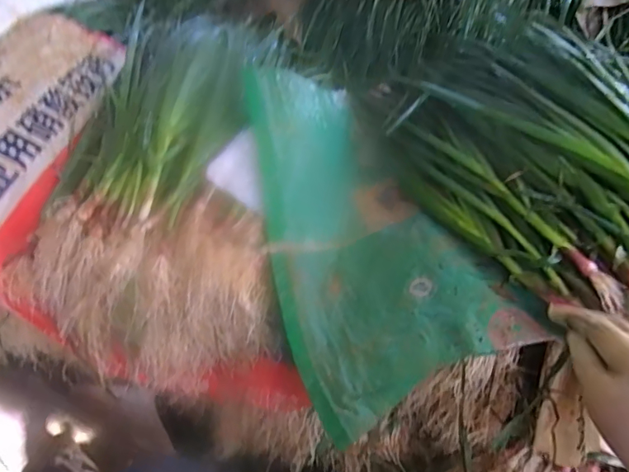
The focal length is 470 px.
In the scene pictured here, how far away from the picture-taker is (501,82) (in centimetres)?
68.1

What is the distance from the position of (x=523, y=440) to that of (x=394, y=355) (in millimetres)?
175

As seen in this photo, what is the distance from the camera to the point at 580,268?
0.49 metres

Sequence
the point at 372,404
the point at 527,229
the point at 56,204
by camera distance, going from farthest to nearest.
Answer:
the point at 56,204
the point at 527,229
the point at 372,404

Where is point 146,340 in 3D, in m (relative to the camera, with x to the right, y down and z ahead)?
(-0.211, 0.131, 0.586)

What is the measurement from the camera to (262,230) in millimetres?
615

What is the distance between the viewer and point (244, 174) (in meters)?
0.64

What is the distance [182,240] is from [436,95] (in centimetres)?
44.2

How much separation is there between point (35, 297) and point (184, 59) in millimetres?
424

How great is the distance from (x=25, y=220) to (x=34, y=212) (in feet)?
0.05

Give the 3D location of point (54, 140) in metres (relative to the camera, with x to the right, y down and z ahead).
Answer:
(-0.370, -0.136, 0.666)

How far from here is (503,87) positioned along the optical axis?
66.9 cm

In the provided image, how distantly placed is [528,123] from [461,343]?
0.999ft

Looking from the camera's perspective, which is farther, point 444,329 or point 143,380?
point 143,380

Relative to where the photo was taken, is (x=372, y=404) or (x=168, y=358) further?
(x=168, y=358)

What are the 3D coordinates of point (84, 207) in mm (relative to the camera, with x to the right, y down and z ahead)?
(-293, -36, 595)

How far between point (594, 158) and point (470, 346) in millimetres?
272

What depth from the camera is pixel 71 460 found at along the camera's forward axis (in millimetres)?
674

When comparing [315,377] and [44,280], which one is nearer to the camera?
[315,377]

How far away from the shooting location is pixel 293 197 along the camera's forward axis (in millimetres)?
651

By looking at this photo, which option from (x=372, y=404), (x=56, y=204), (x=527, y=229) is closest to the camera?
(x=372, y=404)

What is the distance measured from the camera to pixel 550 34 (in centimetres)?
67.7

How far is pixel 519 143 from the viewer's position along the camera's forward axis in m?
0.60
